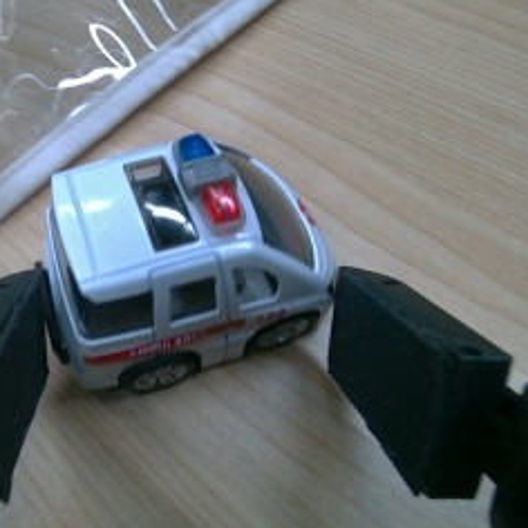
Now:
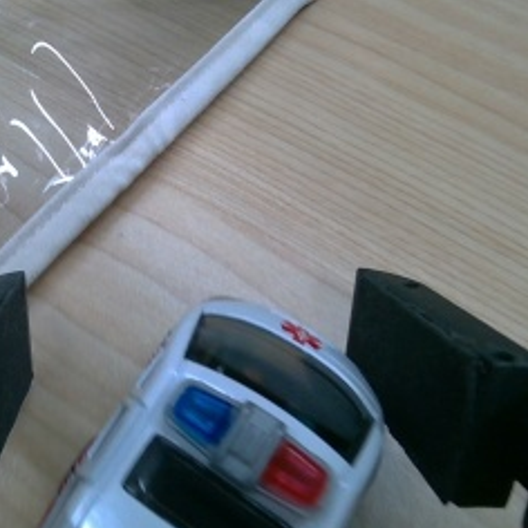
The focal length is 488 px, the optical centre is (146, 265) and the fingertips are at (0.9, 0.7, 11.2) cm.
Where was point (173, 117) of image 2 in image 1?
[223, 24]
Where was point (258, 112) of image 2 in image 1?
[293, 27]
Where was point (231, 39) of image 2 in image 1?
out of view
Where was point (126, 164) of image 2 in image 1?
[186, 52]
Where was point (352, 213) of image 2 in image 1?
[369, 94]
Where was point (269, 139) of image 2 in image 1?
[302, 45]
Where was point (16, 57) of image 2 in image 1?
out of view
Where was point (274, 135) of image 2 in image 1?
[306, 42]
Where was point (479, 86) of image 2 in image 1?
[493, 6]
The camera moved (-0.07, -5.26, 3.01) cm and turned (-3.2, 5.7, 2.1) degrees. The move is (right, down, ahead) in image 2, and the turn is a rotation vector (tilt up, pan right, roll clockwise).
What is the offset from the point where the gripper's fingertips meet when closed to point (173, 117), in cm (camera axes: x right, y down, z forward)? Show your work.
Match in image 1: (223, 24)
Lens distortion: small
With the camera's turn undone = (223, 24) rotated by (3.2, -5.7, -2.1) degrees = (166, -10)
Disparity in y = -10 − 117 = -127 px
Pixels from centre = -10 − 265 = -275 px
Depth = (focal length × move down − pixels from centre × move ahead) / disparity = (488 × (-5.26) − (-275) × 3.01) / (-127) = (-2566.88 − (-827.75)) / (-127) = -1739.13 / (-127) = 13.7 cm
Right of the camera = (x − centre x) × depth / focal length = (173 − 146) × 13.7 / 488 = 0.8 cm
Down from the camera = (y − centre y) × depth / focal length = (117 − 265) × 13.7 / 488 = -4.2 cm
From the fingertips = (right, down, depth) − fingertips = (0.8, -4.2, 13.7) − (0.9, 0.7, 11.2) = (-0.1, -4.9, 2.5) cm
Would the fingertips close on that exact spot? no
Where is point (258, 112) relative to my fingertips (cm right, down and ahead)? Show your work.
Match in image 1: (293, 27)
Lens distortion: small
With the camera's turn undone = (293, 27) rotated by (3.2, -5.7, -2.1) degrees = (236, -6)
Disparity in y = -6 − 112 = -118 px
Pixels from centre = -6 − 265 = -271 px
Depth = (focal length × move down − pixels from centre × move ahead) / disparity = (488 × (-5.26) − (-271) × 3.01) / (-118) = (-2566.88 − (-815.71)) / (-118) = -1751.17 / (-118) = 14.8 cm
Right of the camera = (x − centre x) × depth / focal length = (258 − 146) × 14.8 / 488 = 3.4 cm
Down from the camera = (y − centre y) × depth / focal length = (112 − 265) × 14.8 / 488 = -4.6 cm
From the fingertips = (right, down, depth) − fingertips = (3.4, -4.6, 14.8) − (0.9, 0.7, 11.2) = (2.5, -5.3, 3.6) cm
Would the fingertips close on that exact spot? no
